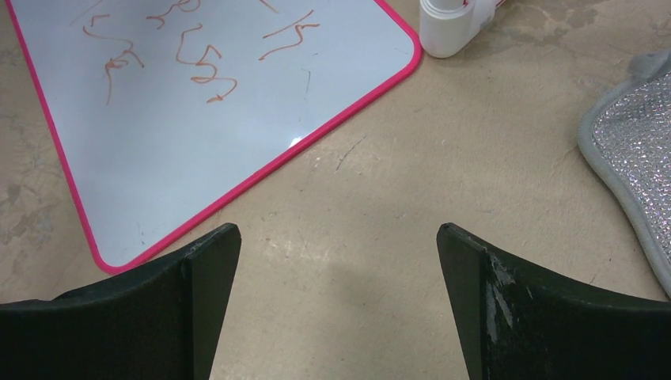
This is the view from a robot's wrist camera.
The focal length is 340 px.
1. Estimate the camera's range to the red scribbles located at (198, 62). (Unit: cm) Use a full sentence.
The distance from the camera to the red scribbles located at (198, 62) comes out to 29.5 cm.
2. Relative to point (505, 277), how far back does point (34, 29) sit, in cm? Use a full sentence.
Point (34, 29) is more remote from the camera than point (505, 277) by 26.6 cm.
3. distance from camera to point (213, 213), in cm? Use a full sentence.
Point (213, 213) lies at roughly 25.1 cm from the camera.
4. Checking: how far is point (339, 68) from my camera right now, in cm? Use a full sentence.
In this image, the depth of point (339, 68) is roughly 26.3 cm.
